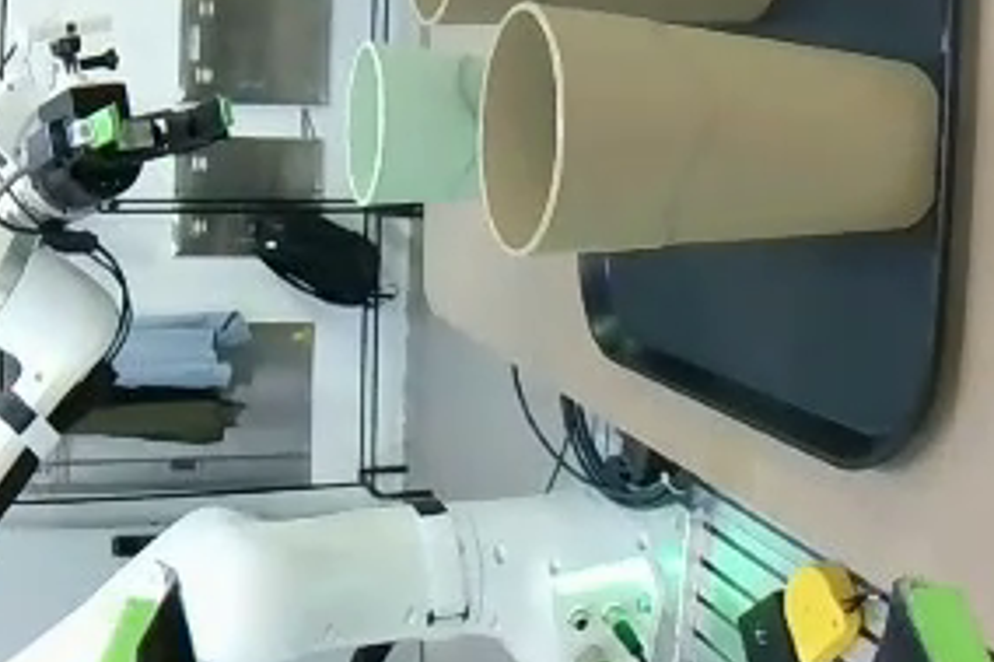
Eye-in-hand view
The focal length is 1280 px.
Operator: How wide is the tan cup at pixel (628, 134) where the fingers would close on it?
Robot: 71 mm
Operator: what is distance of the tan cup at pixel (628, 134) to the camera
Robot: 397 mm
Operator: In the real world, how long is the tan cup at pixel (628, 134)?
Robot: 168 mm
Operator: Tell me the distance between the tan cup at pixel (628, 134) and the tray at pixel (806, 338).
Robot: 190 mm
